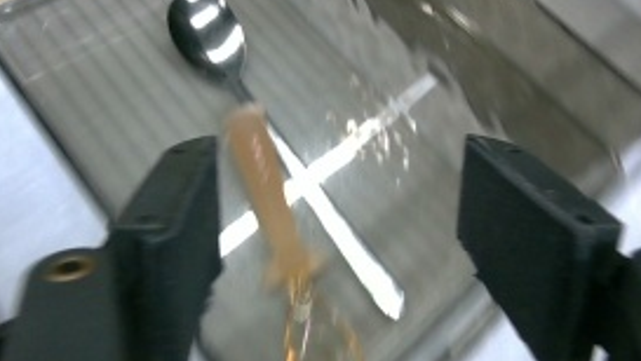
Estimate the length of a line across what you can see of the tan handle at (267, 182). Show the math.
True size ~ 8.8 cm
Opposite edges: (245, 106), (295, 279)
Apparent size = sqrt((295 - 245)**2 + (279 - 106)**2) = 180 px
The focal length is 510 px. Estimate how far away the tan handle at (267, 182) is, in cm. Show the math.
Depth = focal length * true size / apparent size = 510 * 8.8 / 180 = 24.9 cm
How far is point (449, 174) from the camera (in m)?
0.255
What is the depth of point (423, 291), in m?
0.227
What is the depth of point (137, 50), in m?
0.264
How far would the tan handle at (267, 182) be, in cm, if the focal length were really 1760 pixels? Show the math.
Depth = focal length * true size / apparent size = 1760 * 8.8 / 180 = 86.0 cm
